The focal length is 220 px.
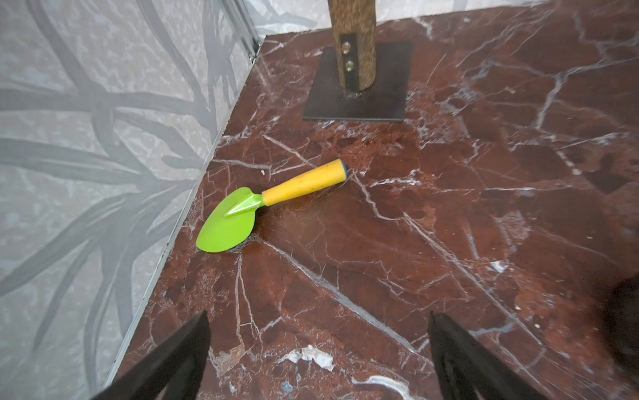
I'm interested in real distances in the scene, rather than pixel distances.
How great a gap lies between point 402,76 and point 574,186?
0.221 m

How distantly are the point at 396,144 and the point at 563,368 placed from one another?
0.230 m

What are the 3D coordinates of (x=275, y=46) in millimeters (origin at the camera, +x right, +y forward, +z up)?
(-82, 425, 271)

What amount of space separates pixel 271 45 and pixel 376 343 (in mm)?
480

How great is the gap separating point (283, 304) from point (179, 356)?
6.62 inches

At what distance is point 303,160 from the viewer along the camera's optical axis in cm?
30.4

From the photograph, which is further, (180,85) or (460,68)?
(180,85)

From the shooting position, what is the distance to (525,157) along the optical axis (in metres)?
0.235

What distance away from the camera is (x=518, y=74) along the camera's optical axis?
0.904 ft

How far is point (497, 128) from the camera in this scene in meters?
0.255

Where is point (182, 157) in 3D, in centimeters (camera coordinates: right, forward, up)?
(-22.8, 37.4, 6.5)

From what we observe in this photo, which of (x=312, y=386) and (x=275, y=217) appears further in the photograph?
(x=275, y=217)

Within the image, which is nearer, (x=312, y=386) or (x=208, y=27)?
(x=312, y=386)

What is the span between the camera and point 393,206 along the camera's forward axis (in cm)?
24.9

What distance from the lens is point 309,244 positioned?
0.254m

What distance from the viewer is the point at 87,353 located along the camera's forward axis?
280 millimetres

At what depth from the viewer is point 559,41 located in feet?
0.916
